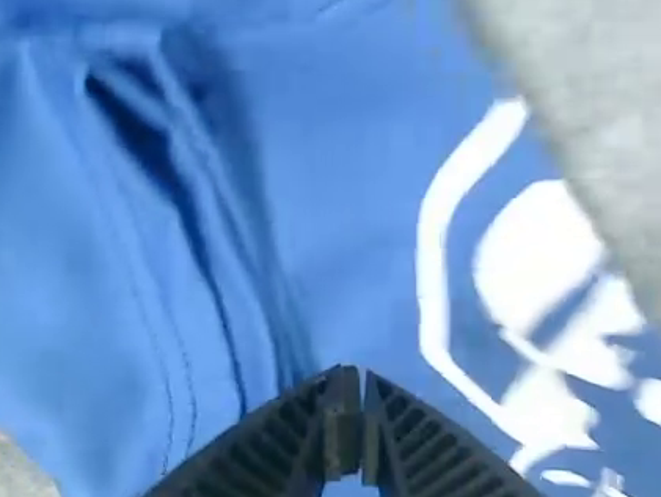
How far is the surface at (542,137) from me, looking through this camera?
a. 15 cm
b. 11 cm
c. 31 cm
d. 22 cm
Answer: a
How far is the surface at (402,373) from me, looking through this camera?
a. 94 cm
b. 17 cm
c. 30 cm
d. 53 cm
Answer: b
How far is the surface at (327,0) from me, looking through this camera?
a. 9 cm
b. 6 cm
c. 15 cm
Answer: c
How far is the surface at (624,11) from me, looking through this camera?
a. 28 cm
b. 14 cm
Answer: b
